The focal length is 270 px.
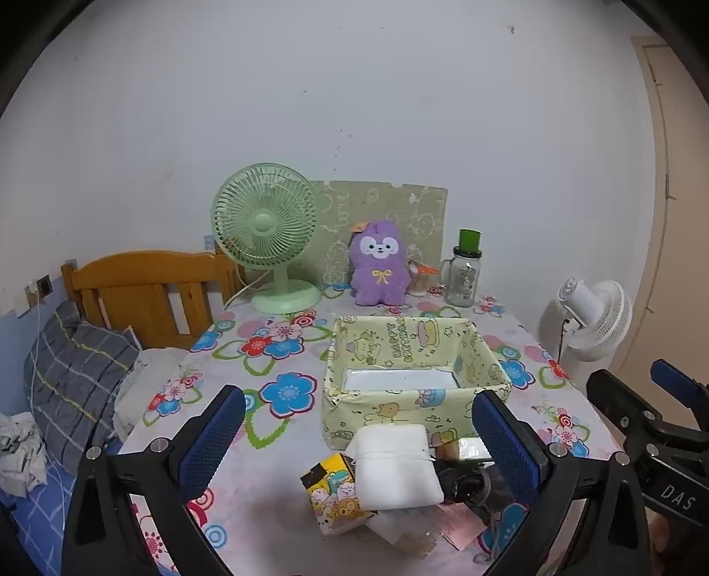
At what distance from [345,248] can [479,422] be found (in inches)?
26.32

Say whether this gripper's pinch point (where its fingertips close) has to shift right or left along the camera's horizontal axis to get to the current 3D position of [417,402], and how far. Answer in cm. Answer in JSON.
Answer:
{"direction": "right", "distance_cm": 5.7}

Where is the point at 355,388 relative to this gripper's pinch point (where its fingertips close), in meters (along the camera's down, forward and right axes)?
(0.076, 0.240, -0.002)

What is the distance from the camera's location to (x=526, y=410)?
32.7 cm

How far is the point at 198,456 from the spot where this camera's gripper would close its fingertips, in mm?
82

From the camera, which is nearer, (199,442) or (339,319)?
(199,442)

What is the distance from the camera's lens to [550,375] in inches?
15.53

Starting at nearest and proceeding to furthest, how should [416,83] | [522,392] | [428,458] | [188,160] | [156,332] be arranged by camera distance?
[428,458] < [522,392] < [416,83] < [188,160] < [156,332]

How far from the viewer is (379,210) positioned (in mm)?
684

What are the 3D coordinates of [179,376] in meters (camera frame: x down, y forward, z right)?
(0.111, 0.376, -0.296)

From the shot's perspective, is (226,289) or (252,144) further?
(226,289)

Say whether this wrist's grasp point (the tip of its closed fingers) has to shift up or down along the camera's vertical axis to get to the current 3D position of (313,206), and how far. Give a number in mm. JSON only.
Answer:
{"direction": "up", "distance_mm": 231}

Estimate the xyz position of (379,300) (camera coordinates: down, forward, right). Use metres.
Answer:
(-0.022, 0.637, 0.053)

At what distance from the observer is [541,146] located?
1.895 feet

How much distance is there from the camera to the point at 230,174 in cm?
61.8

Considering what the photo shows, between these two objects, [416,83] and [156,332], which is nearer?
[416,83]

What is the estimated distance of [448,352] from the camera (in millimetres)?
392

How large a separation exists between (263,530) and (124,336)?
917mm

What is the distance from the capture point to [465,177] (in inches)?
25.20

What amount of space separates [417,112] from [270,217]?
47.7 cm

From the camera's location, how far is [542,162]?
600mm

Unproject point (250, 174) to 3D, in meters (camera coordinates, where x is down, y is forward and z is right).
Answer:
(-0.248, 0.431, -0.197)

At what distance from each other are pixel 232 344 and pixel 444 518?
0.447 metres

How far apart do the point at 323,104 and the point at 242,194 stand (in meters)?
0.352

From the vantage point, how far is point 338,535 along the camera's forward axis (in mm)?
190

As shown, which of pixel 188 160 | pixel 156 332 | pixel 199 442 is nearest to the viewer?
pixel 199 442

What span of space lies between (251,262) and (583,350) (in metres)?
0.946
